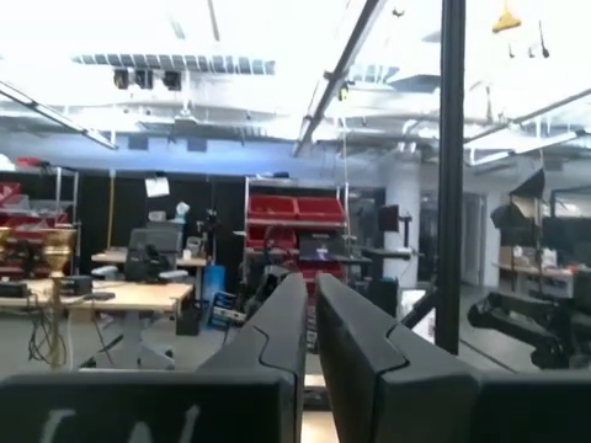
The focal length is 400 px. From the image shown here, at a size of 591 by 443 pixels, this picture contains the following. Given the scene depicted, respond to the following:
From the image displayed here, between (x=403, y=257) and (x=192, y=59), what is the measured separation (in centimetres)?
300.2

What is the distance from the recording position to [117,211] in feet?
17.032

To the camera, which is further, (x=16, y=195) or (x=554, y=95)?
(x=16, y=195)

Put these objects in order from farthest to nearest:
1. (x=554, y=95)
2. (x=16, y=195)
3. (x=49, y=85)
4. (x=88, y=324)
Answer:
(x=16, y=195) → (x=49, y=85) → (x=554, y=95) → (x=88, y=324)

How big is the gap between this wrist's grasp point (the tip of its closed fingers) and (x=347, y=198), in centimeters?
501.4

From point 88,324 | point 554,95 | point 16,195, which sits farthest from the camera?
point 16,195

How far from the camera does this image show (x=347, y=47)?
3.184 m

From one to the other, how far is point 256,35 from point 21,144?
3.688m

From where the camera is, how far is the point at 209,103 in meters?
4.589

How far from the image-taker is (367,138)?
5182 millimetres

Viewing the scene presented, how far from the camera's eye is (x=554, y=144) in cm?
461.4

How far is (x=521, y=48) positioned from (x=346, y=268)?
2700 mm

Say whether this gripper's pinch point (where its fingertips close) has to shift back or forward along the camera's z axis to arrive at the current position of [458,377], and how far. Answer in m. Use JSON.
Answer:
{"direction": "back", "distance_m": 0.066}

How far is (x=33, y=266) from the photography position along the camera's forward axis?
2672 mm

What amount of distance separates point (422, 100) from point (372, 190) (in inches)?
47.04

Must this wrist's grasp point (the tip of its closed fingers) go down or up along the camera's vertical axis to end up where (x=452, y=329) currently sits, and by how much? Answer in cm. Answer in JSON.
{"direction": "down", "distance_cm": 18.4}

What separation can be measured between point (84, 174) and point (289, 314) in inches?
232.28

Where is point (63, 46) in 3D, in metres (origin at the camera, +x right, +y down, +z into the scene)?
(-2.257, -1.705, 3.747)

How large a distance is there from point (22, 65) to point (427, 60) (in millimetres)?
4156

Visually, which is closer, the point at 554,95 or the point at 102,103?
the point at 554,95

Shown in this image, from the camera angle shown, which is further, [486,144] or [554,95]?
[486,144]

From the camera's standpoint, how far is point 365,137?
518.4 centimetres

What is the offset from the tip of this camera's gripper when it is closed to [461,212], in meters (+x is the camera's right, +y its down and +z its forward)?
(0.309, -0.038, 0.664)

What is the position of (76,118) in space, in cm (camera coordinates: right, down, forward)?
(-277.8, -130.6, 491.2)

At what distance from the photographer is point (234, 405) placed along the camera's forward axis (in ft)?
0.112

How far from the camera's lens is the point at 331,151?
5.207m

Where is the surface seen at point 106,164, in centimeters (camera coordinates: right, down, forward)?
(-250.9, -75.9, 515.5)
